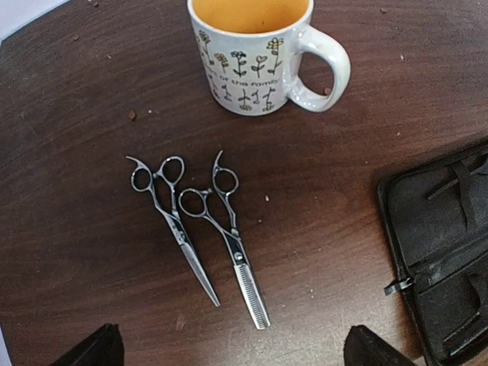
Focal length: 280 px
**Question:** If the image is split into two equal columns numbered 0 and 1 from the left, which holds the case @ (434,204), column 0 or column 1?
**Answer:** column 1

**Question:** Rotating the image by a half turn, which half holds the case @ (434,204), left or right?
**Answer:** left

